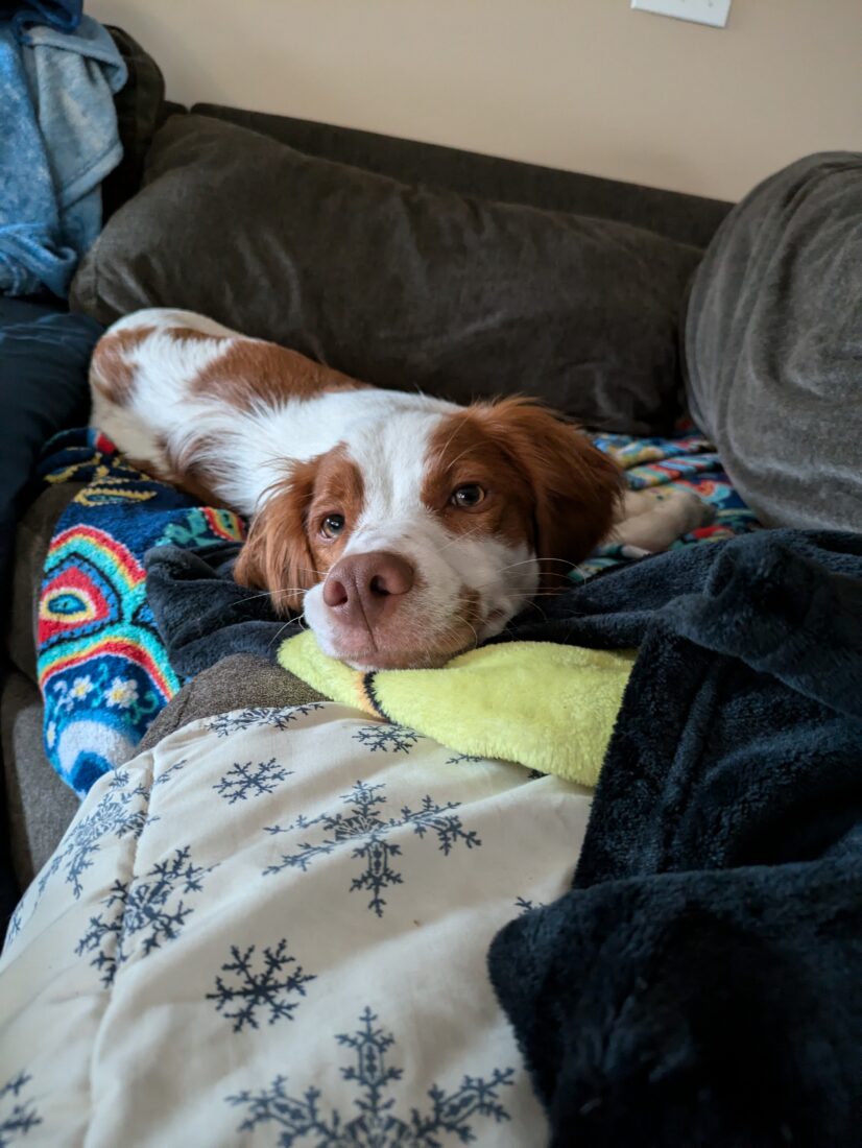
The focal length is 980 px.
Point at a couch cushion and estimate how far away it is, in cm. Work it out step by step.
Location: (398, 277)
Opposite edges: (117, 213), (673, 341)
Size in pixels = √((673 − 117)² + (341 − 213)²) = 571 px
Physical size ≈ 68.7 cm
Distance from the camera = focal length × physical size / size in pixels = 980 × 68.7 / 571 = 117.9 cm
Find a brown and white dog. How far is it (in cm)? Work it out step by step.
Location: (366, 488)
Opposite edges: (91, 387), (660, 548)
Size in pixels = √((660 − 91)² + (548 − 387)²) = 591 px
Physical size ≈ 48.2 cm
Distance from the camera = focal length × physical size / size in pixels = 980 × 48.2 / 591 = 79.9 cm
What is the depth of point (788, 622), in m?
0.430
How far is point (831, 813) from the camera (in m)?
0.444
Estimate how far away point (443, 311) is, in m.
1.183
